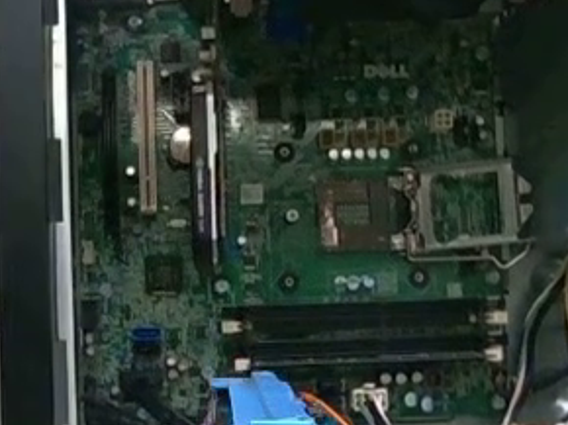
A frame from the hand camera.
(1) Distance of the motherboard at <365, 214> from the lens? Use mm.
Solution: about 456 mm
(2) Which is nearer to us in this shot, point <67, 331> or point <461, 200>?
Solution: point <67, 331>
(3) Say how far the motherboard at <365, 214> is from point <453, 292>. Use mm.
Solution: about 68 mm
